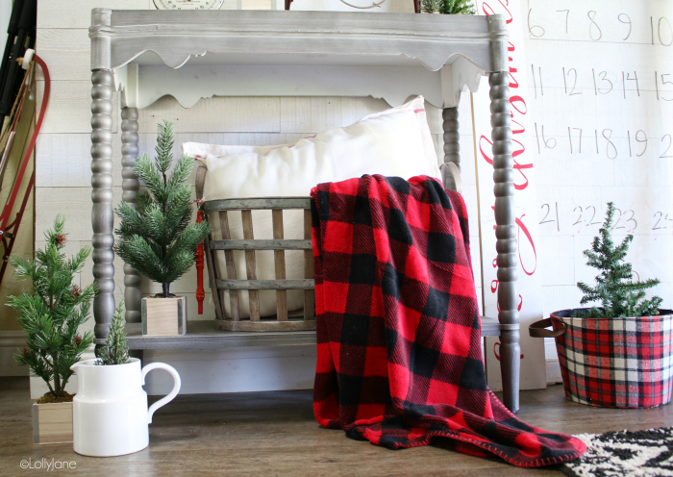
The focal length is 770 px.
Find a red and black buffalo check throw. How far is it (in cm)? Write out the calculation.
Pixel: (407, 325)
Opposite edges: (343, 181), (464, 452)
Span in the image = √((464 - 343)² + (452 - 181)²) = 297 px
Physical span ≈ 54.2 cm
Distance from the camera = focal length · physical span / span in the image = 770 · 54.2 / 297 = 140.5 cm
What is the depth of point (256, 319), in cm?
150.9
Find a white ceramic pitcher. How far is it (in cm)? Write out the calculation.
Pixel: (113, 407)
Opposite edges: (82, 454), (152, 363)
Span in the image = √((152 - 82)² + (454 - 363)²) = 115 px
Physical span ≈ 19.0 cm
Distance from the camera = focal length · physical span / span in the image = 770 · 19.0 / 115 = 127.2 cm
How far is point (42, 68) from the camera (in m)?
1.789
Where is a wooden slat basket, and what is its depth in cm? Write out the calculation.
Pixel: (251, 248)
Opposite edges: (203, 167), (276, 329)
Span in the image = √((276 - 203)² + (329 - 167)²) = 178 px
Physical span ≈ 34.7 cm
Distance from the camera = focal length · physical span / span in the image = 770 · 34.7 / 178 = 150.1 cm
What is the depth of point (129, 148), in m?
1.760
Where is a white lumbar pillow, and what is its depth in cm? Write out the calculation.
Pixel: (304, 173)
Opposite edges: (213, 229), (425, 117)
Span in the image = √((425 - 213)² + (229 - 117)²) = 240 px
Physical span ≈ 50.3 cm
Distance from the camera = focal length · physical span / span in the image = 770 · 50.3 / 240 = 161.4 cm
